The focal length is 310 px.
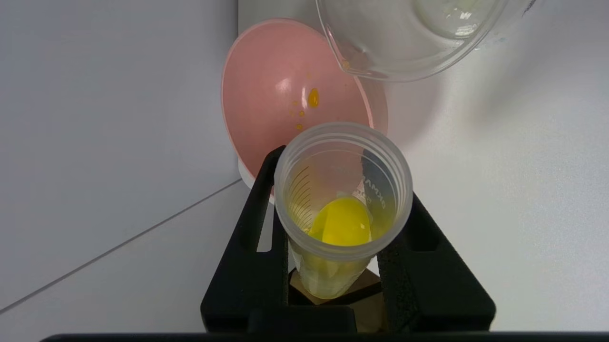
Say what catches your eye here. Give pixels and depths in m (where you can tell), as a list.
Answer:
- pink bowl (281, 81): 0.287 m
- clear beaker (404, 42)

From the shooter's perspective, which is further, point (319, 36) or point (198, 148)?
point (198, 148)

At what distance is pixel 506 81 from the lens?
0.203 metres

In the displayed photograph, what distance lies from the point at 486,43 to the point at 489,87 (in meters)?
0.029

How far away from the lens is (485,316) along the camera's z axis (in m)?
0.063

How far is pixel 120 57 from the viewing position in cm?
24.9

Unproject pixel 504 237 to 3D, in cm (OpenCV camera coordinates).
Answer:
(16.3, 5.5, 24.5)

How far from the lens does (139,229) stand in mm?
339

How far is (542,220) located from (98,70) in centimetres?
35.7

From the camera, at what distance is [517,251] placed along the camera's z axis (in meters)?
0.243

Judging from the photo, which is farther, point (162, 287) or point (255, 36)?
point (162, 287)

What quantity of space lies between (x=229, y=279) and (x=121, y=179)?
0.276 metres

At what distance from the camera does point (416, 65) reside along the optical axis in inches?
9.24

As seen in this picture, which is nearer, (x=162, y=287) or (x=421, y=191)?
(x=421, y=191)

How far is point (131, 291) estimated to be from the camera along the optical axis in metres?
0.367

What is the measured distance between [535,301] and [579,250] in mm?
63

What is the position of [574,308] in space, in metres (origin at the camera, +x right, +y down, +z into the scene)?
(0.209, 0.107, 0.233)

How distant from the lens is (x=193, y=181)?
376mm
